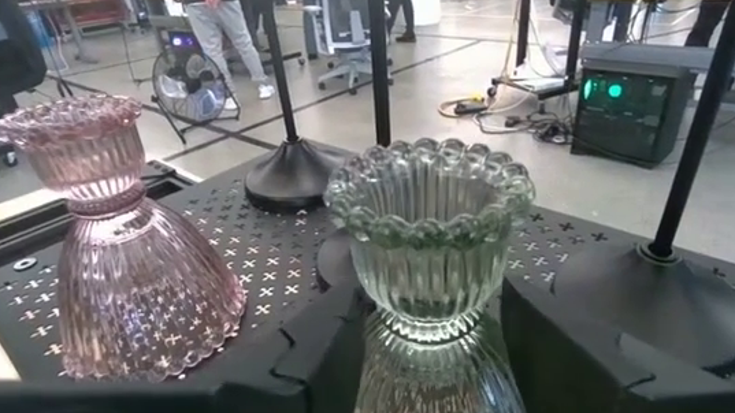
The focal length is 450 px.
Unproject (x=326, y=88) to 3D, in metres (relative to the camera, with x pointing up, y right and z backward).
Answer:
(1.039, -0.354, -3.981)

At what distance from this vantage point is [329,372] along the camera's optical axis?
70 mm

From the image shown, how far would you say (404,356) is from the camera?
3.98 inches

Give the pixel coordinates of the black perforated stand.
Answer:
[263,264]

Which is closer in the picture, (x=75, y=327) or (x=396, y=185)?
(x=396, y=185)

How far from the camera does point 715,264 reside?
0.600 feet

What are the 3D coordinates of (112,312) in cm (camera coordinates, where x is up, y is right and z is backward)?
(-3.6, -8.6, -15.4)

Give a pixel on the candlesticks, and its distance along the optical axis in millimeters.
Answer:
(290, 174), 263 millimeters

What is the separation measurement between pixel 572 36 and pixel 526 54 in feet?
1.566

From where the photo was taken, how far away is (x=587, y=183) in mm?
2211

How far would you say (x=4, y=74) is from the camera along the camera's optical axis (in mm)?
244

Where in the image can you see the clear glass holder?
[426,229]

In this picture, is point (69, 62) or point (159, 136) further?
point (69, 62)

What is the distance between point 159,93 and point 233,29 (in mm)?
704

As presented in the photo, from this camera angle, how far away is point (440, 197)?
105 mm

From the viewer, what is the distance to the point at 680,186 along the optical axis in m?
0.136

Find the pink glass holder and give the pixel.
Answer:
(111, 242)

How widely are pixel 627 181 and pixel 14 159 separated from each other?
380.6 centimetres

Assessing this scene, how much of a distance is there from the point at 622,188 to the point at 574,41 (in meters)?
1.304

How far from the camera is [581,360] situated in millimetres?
66

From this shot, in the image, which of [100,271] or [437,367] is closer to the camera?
[437,367]
